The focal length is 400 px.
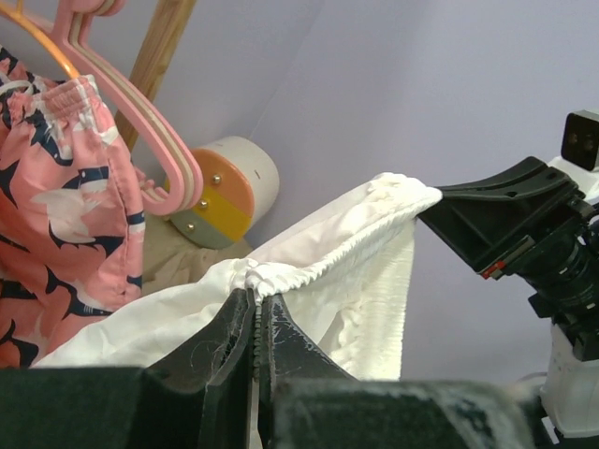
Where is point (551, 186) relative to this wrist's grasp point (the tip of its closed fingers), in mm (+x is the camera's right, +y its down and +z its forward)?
(208, -56, 169)

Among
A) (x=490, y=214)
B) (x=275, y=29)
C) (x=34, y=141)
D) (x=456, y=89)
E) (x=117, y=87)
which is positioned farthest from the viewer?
(x=275, y=29)

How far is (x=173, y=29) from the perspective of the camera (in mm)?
512

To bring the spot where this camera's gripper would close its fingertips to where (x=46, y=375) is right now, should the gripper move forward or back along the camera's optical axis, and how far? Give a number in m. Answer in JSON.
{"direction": "back", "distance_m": 0.115}

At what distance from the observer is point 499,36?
75.8 cm

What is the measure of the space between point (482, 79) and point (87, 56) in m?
0.684

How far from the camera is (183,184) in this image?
0.449 m

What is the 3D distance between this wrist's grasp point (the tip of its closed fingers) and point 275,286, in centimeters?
0.7

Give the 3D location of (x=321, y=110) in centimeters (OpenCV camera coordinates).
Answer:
(5.2, -27.9, 99.3)

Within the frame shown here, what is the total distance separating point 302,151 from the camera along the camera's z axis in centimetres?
103.7

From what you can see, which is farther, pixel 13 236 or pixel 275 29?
pixel 275 29

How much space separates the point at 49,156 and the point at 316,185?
696mm

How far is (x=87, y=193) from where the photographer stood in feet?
1.267

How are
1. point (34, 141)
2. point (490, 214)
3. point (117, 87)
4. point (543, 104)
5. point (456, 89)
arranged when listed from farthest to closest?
point (456, 89), point (543, 104), point (117, 87), point (34, 141), point (490, 214)

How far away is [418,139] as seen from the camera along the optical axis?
0.862 meters

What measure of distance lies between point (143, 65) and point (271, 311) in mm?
548

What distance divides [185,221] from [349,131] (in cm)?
44.5

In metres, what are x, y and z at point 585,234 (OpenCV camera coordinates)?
(0.238, 0.008, 0.343)

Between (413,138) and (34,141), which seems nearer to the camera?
(34,141)

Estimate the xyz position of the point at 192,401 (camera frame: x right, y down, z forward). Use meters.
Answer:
(-0.012, 0.019, 0.043)

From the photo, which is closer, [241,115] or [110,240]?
[110,240]

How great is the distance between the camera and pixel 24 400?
0.030 meters

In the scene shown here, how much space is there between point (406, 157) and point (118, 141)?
2.128ft

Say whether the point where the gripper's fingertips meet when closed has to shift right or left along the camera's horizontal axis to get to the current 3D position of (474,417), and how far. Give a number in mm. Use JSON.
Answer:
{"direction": "right", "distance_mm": 28}

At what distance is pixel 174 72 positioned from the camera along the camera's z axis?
0.810 metres

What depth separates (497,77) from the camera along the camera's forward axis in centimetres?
76.5

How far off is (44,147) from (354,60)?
724mm
